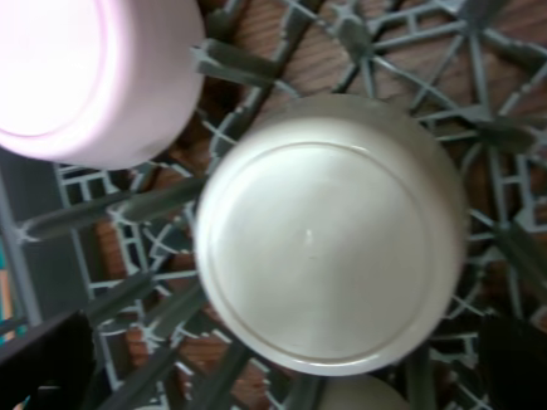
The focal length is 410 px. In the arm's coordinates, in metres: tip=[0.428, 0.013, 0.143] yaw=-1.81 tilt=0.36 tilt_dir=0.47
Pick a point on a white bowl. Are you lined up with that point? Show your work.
White bowl: at (332, 219)
Going straight down, the gripper lands at: (320, 259)
Error right in the picture ≈ 0.003 m
Error up in the picture ≈ 0.015 m
Picture right, in the arm's axes = (cos(yaw), sin(yaw)) = (cos(-1.81), sin(-1.81)) = (-0.237, -0.972)
Picture up, in the arm's axes = (-sin(yaw), cos(yaw)) = (0.972, -0.237)
Move = error right × picture right + error up × picture up = 0.003 × (-0.237, -0.972) + 0.015 × (0.972, -0.237) = (0.014, -0.006) m
New position = tip + move = (0.428, 0.013) + (0.014, -0.006) = (0.442, 0.007) m
Distance to move = √(0.014² + (-0.006)²) = 0.015 m
Lined up (within 0.02 m)? 0.015 < 0.02, so yes
